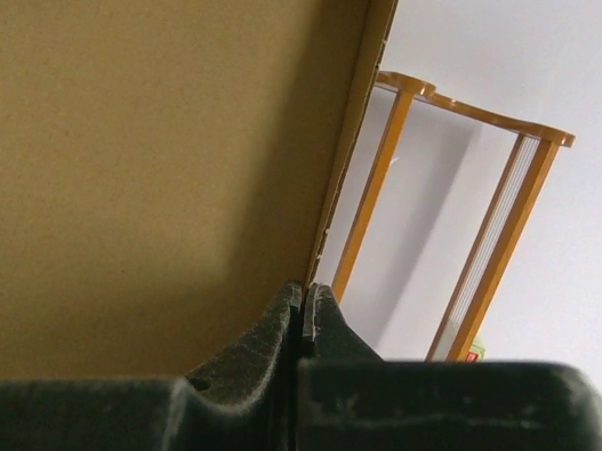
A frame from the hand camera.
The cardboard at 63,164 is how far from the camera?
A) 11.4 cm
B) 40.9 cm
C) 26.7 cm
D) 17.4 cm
D
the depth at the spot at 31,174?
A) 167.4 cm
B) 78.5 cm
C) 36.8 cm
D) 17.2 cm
D
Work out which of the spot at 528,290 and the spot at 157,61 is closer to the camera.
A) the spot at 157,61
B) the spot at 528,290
A
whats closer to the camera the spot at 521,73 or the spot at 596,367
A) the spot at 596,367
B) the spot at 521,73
B
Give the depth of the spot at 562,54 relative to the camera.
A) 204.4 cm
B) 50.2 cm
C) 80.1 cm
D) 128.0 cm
B
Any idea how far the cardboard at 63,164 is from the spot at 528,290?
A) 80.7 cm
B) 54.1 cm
B
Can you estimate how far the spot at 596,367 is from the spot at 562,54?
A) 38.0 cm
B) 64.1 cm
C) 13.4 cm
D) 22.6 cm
A
